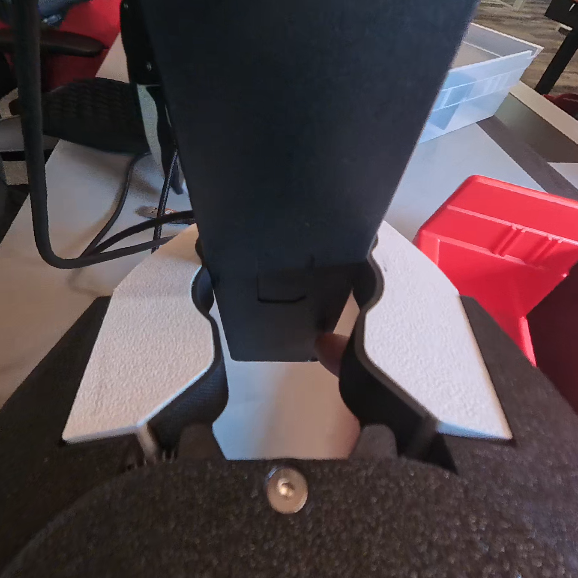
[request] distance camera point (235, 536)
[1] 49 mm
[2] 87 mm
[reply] 1
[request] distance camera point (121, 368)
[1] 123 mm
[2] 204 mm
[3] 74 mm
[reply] 3
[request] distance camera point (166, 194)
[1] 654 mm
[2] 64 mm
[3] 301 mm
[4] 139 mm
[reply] 3
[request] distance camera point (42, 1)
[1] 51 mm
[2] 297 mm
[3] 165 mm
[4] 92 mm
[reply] 3
